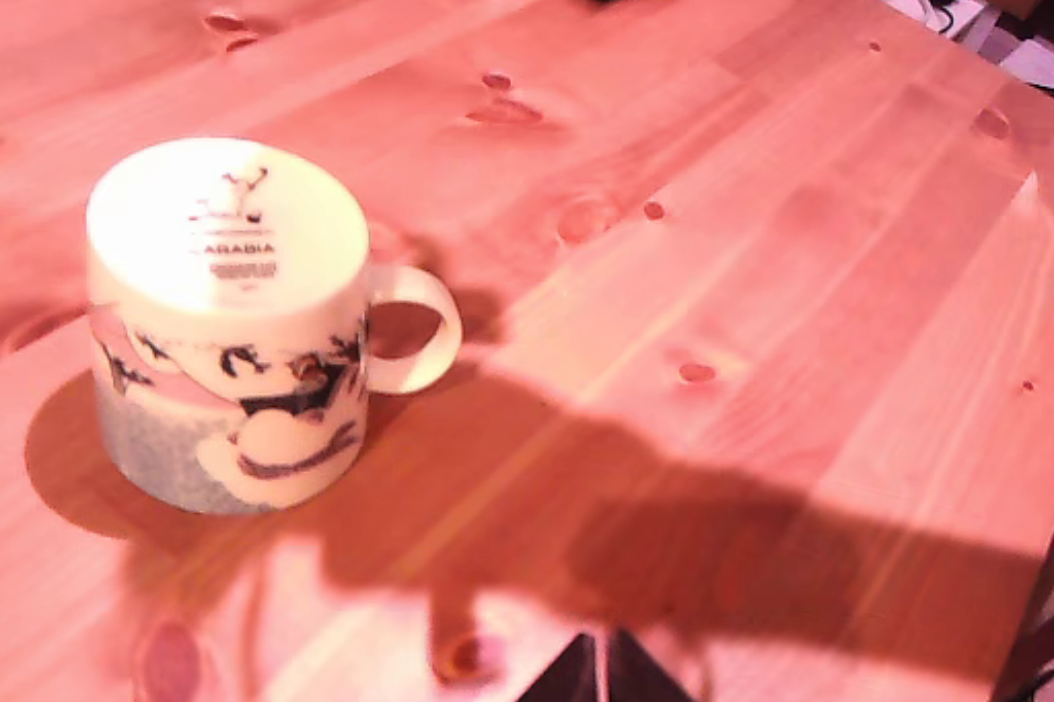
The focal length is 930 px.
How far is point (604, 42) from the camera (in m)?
0.53
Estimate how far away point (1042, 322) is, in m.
0.47
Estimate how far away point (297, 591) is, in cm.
28.2
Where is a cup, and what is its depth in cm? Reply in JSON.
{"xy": [237, 324], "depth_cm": 23.8}
